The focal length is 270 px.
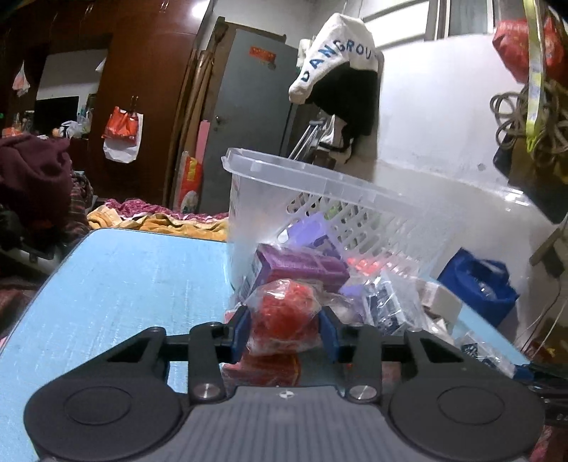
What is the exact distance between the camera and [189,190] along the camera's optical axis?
2328mm

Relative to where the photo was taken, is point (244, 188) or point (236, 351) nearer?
point (236, 351)

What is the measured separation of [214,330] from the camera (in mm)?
104

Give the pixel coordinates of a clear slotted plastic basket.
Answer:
(318, 199)

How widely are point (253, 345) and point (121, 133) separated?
2.251 m

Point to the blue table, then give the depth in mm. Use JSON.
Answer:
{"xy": [124, 277], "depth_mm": 220}

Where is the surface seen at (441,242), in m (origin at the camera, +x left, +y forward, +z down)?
(-0.178, 0.259, -0.011)

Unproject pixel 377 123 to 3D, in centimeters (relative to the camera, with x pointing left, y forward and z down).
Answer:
(-48.8, 119.5, -66.6)

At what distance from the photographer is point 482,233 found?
66.4cm

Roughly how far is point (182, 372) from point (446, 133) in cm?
108.6

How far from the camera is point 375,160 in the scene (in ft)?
3.966

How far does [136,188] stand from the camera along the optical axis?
6.504 ft

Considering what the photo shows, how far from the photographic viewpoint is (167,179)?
6.910 ft

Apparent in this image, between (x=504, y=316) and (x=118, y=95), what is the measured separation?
2.693 meters

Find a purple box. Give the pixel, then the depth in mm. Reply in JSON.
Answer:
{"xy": [301, 267], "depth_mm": 171}

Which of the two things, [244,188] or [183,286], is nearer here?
[244,188]

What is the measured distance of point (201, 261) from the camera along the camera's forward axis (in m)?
0.294

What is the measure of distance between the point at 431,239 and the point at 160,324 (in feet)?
0.891

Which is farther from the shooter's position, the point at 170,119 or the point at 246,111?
the point at 246,111

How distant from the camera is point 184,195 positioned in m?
2.298
